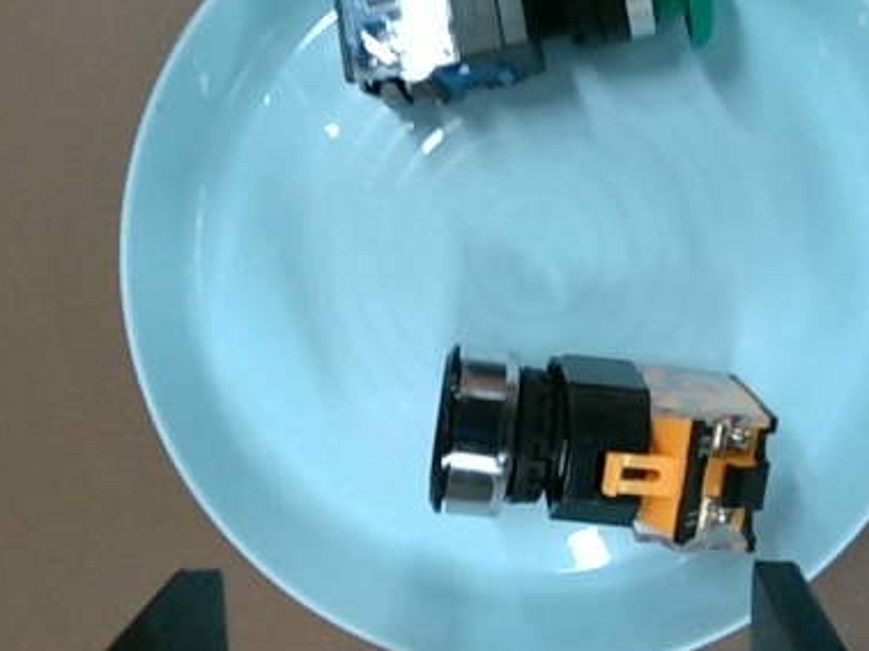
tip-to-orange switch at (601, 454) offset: 2.0 centimetres to the right, 2.2 centimetres up, 0.9 centimetres forward.
